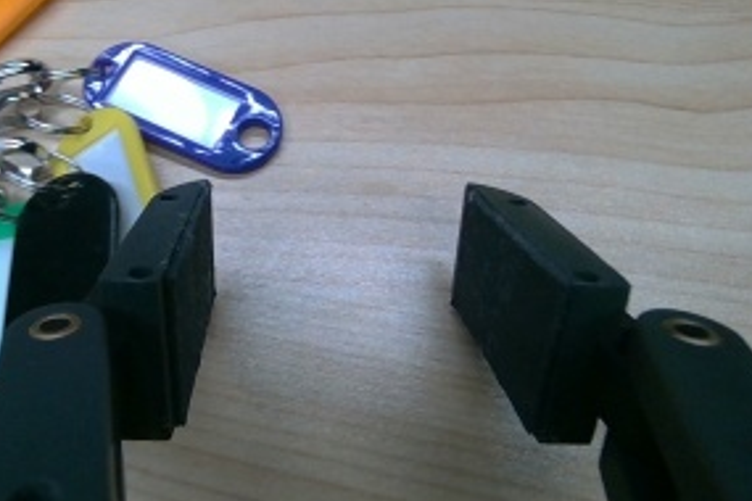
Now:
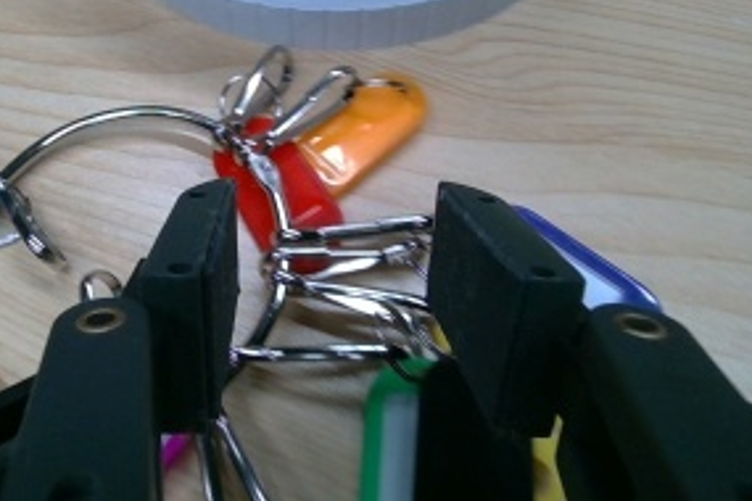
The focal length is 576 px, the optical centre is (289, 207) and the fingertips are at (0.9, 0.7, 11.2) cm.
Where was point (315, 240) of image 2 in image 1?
out of view
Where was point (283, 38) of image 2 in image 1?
out of view
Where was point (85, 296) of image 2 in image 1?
out of view
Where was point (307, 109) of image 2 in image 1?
out of view
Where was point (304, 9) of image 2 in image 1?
out of view
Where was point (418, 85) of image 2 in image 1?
out of view
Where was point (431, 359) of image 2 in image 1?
[35, 199]
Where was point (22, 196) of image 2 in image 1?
out of view
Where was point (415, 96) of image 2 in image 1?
out of view
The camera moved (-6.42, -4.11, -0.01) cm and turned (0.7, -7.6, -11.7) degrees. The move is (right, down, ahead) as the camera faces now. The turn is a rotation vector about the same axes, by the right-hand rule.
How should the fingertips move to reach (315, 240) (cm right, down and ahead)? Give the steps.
Match in image 1: out of view, so can't triangulate
Depth ≈ 13.0 cm
Right of the camera = (x - centre x) × depth / focal length = (315 - 289) × 13.0 / 576 = 0.6 cm
Down from the camera = (y - centre y) × depth / focal length = (240 - 207) × 13.0 / 576 = 0.7 cm
From the fingertips = (right, down, depth) - fingertips = (0.6, 0.7, 13.0) - (0.9, 0.7, 11.2) = (-0.3, 0.0, 1.8) cm
Is that point where the fingertips would close? no
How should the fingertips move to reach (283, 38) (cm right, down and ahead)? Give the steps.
Match in image 1: out of view, so can't triangulate
Depth ≈ 17.4 cm
Right of the camera = (x - centre x) × depth / focal length = (283 - 289) × 17.4 / 576 = -0.2 cm
Down from the camera = (y - centre y) × depth / focal length = (38 - 207) × 17.4 / 576 = -5.1 cm
From the fingertips = (right, down, depth) - fingertips = (-0.2, -5.1, 17.4) - (0.9, 0.7, 11.2) = (-1.1, -5.8, 6.2) cm
Is that point where the fingertips would close? no
